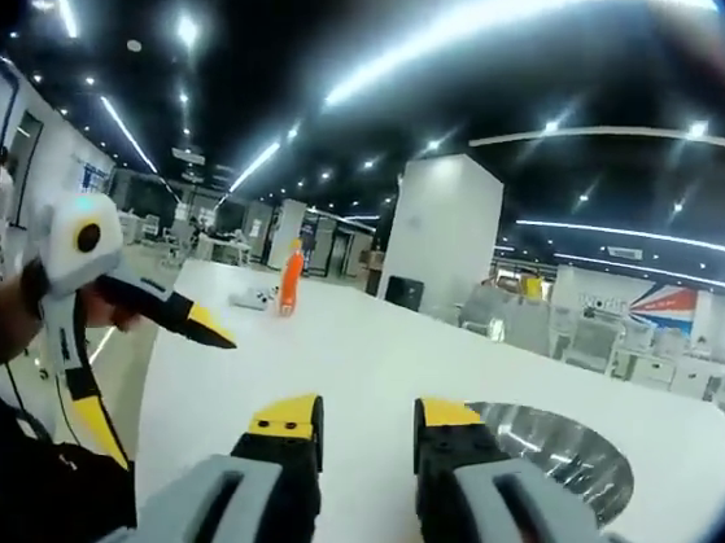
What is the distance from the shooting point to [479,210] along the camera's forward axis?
328.1cm

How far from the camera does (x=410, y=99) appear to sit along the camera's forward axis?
2.566m

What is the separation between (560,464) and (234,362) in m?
0.473

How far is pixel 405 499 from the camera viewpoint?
19.2cm

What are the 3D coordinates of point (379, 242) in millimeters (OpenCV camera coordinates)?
(271, -458, 4379)

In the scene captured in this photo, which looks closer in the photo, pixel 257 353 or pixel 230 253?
pixel 257 353

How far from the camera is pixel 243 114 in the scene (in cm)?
346.8

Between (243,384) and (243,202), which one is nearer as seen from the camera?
(243,384)

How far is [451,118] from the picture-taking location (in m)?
2.688

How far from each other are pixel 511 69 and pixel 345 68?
165.6 centimetres

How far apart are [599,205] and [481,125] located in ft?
8.468

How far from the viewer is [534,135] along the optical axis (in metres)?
2.180

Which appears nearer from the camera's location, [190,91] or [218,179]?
[190,91]

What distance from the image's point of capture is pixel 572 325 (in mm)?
1726

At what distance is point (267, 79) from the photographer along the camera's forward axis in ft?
8.568

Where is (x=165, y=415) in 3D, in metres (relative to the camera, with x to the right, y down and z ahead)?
(-0.220, 0.161, 0.214)

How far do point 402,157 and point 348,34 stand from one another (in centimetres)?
228.2

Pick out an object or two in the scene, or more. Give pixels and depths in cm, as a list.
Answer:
- bowl (563, 454): 16.2 cm
- orange bottle (288, 275): 76.8 cm
